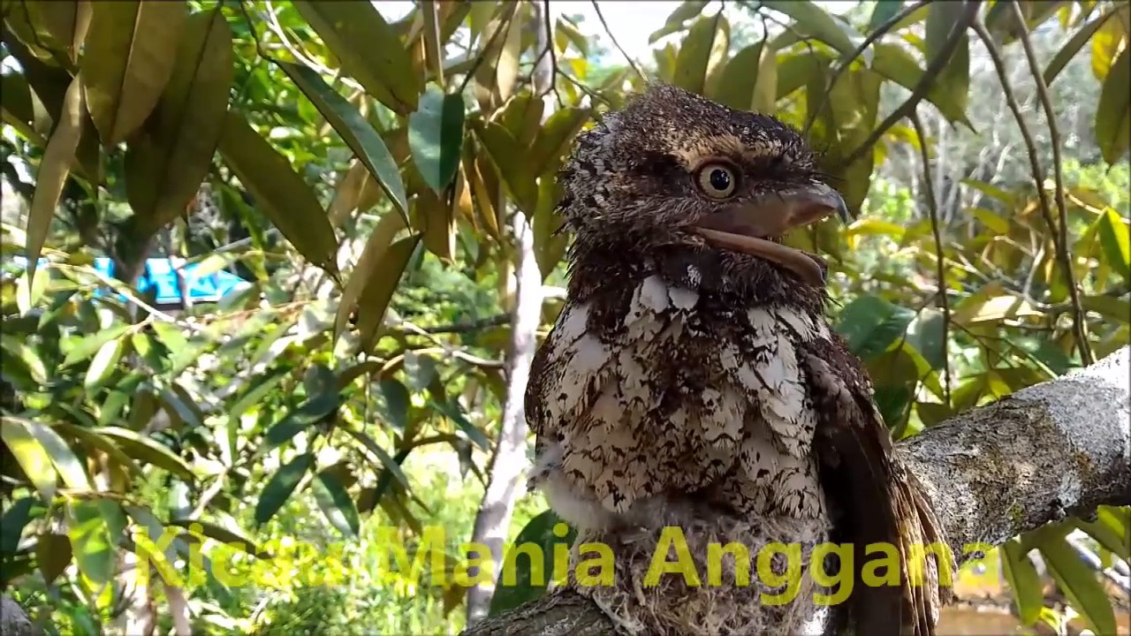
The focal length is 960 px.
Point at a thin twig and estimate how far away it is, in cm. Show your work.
Pixel: (937, 253)
Opposite edges: (913, 109), (952, 402)
Apparent size = √((952 − 913)² + (402 − 109)²) = 296 px
Actual size ≈ 9.5 cm
Depth = focal length × actual size ÷ apparent size = 960 × 9.5 ÷ 296 = 30.8 cm
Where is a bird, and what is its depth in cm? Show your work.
Pixel: (714, 381)
Opposite edges: (633, 100), (791, 629)
Apparent size = √((791 − 633)² + (629 − 100)²) = 552 px
Actual size ≈ 12.2 cm
Depth = focal length × actual size ÷ apparent size = 960 × 12.2 ÷ 552 = 21.2 cm
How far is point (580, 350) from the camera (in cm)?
21.1
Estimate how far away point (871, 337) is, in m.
0.30
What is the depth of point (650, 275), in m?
0.21
